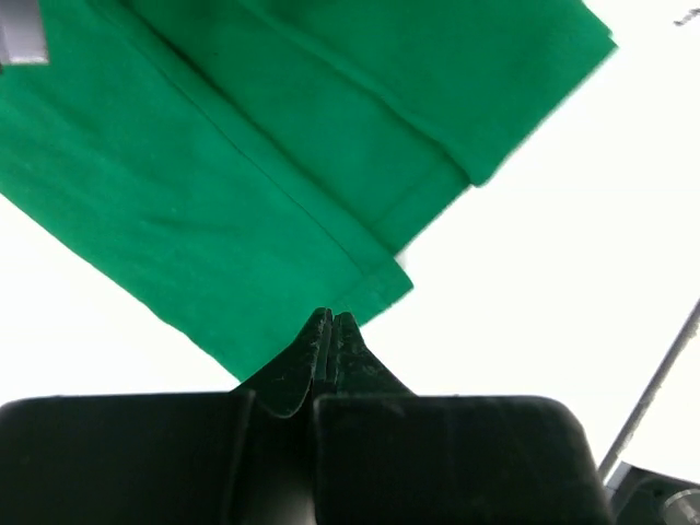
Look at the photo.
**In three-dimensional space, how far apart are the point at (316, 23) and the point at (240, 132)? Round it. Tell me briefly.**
6cm

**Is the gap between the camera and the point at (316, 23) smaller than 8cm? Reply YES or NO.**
NO.

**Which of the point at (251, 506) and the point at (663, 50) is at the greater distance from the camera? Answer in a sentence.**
The point at (663, 50) is farther.

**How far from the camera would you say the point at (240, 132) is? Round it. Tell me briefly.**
20cm or so.

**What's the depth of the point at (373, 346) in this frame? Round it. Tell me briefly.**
Around 24cm.

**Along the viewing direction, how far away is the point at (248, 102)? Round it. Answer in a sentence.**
It's 20cm away.

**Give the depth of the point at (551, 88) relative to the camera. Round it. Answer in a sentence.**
I'd say 19cm.

